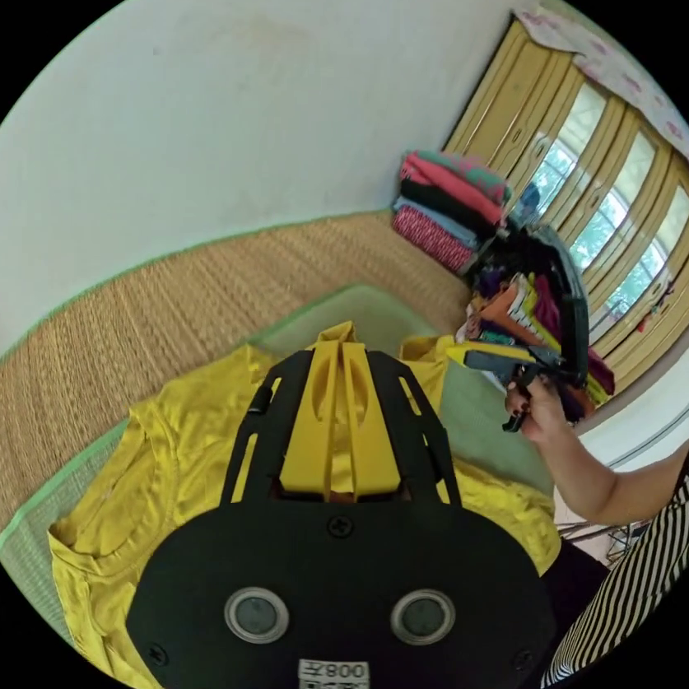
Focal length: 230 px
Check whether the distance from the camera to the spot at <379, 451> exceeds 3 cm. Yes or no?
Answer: yes
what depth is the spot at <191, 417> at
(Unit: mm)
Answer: 199 mm
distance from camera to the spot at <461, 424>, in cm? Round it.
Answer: 33 cm
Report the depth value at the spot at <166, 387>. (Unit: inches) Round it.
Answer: 8 in
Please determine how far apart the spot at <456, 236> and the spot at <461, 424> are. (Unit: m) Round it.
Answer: 0.58 m
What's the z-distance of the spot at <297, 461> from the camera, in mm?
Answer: 65 mm
